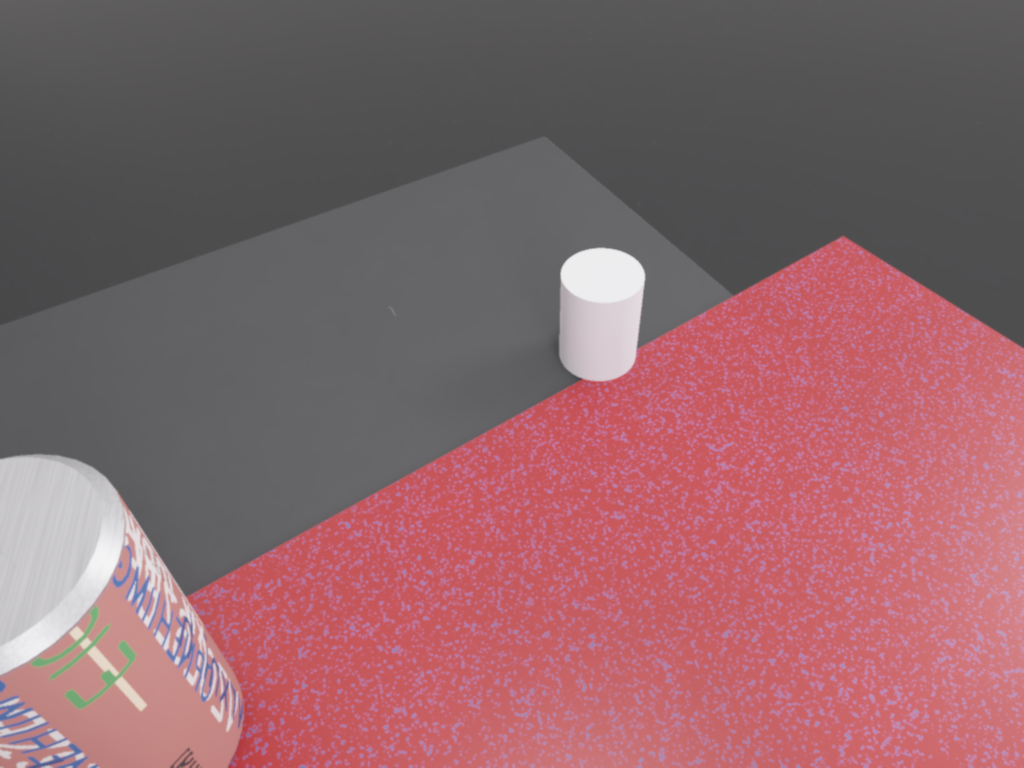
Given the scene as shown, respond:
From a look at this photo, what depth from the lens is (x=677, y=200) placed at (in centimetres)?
208.7

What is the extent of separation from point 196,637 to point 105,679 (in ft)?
0.146

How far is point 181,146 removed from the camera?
231.9cm

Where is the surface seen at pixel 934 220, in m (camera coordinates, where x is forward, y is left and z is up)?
(2.004, -1.012, 0.392)

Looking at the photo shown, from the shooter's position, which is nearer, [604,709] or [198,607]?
[604,709]

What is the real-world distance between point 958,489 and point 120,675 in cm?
32.2

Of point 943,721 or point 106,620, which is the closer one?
point 106,620

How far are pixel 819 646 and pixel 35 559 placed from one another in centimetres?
25.7

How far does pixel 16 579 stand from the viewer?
0.197 metres

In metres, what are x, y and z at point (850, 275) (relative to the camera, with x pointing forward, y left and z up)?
(0.447, -0.181, 0.058)

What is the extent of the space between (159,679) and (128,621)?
2.8 centimetres

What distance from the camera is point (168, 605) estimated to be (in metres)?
0.233

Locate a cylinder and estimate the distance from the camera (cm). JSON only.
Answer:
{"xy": [600, 313], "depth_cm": 36.8}

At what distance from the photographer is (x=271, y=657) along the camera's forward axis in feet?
1.019

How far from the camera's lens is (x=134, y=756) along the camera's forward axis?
235mm

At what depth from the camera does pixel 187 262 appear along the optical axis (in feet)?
1.550

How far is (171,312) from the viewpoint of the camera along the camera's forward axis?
444 millimetres

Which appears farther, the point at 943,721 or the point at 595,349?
the point at 595,349
